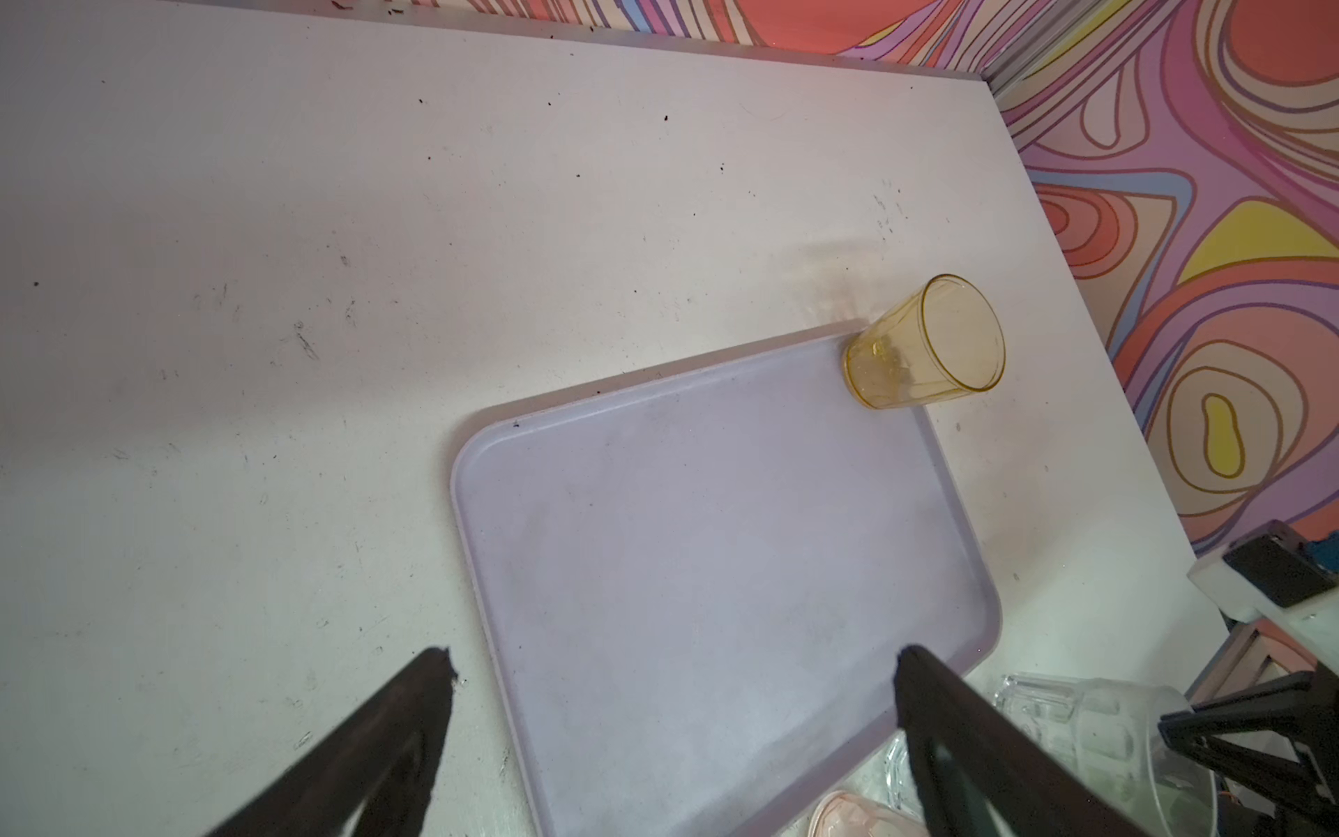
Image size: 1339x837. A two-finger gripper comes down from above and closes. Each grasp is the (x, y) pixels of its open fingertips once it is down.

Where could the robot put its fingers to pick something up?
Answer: [[912, 289], [963, 402]]

